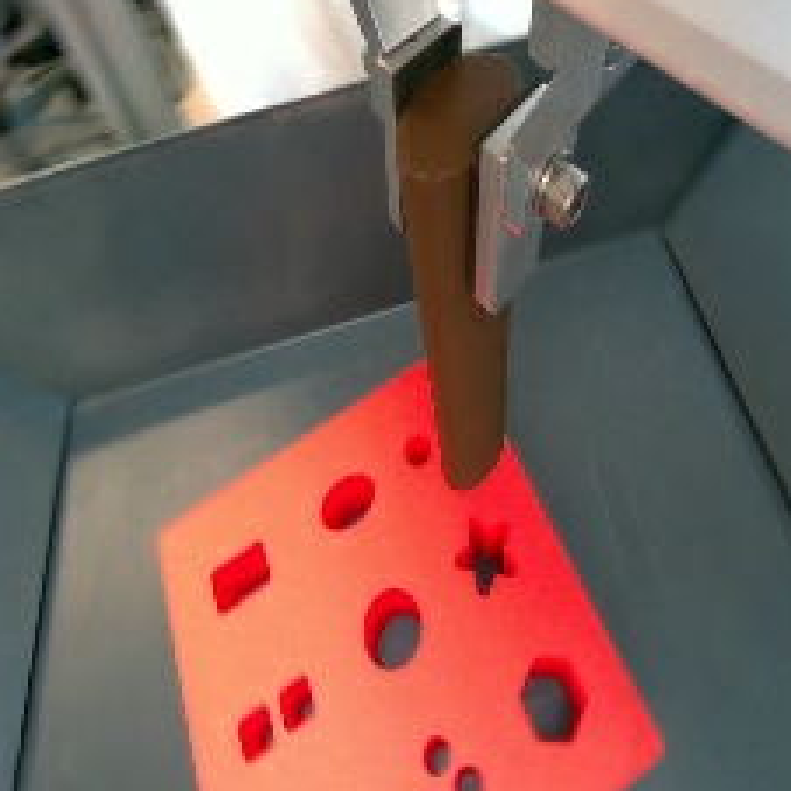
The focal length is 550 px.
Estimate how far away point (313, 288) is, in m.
0.458
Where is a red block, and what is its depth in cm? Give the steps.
Position in the image: (344, 617)
Endpoints: (193, 747), (566, 554)
Size in pixels = sqrt((566 - 193)**2 + (747 - 554)**2) = 420 px
Physical size ~ 23.1 cm
Depth = focal length * physical size / size in pixels = 550 * 23.1 / 420 = 30.2 cm
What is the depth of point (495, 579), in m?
0.330
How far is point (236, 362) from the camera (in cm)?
47.3
